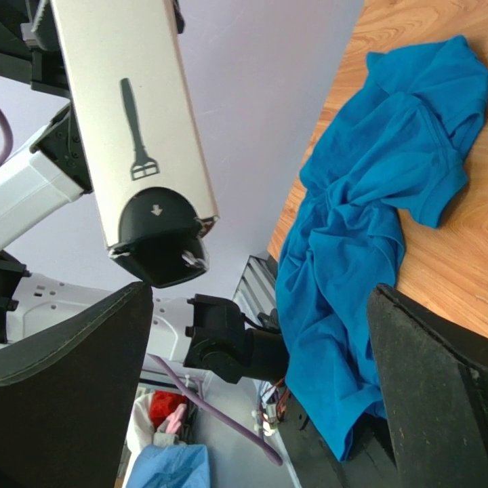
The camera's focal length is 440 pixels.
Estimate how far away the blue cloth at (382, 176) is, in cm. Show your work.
Physical size ≈ 41.7 cm
Endpoints: (303, 406), (429, 44)
Size in pixels = √((429 - 303)² + (406 - 44)²) = 383 px
Depth = focal length · physical size / size in pixels = 440 · 41.7 / 383 = 47.9 cm
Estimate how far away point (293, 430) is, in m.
0.520
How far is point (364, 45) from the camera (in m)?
0.665
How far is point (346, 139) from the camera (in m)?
0.523
